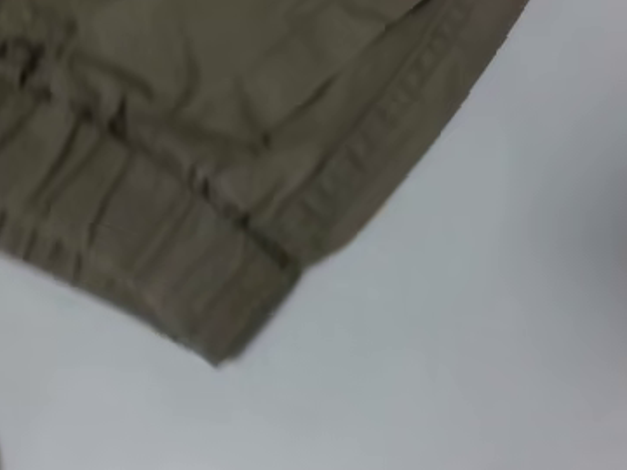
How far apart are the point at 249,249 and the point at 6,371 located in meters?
0.096

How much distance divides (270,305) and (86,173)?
2.89 inches

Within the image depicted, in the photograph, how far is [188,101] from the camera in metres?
0.348

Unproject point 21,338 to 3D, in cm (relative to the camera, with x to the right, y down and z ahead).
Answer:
(-9.9, 3.5, 36.1)

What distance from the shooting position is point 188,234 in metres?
0.338

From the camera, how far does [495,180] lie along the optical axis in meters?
0.335

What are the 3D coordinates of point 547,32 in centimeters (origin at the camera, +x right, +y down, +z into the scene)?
(7.4, -6.4, 33.7)

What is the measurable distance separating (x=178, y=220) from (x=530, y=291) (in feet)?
0.367

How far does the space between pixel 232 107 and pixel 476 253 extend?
0.301ft

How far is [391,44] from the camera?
33.3cm

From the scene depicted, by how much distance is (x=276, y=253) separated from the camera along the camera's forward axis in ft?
1.120

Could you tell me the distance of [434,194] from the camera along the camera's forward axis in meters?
0.339

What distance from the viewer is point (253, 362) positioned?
343mm

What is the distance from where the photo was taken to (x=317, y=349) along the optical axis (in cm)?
34.0

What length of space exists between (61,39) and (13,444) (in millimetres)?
136

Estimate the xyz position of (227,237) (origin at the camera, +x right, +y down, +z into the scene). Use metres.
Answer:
(-0.027, 0.001, 0.337)

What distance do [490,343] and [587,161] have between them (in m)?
0.064

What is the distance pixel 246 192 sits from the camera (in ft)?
1.116
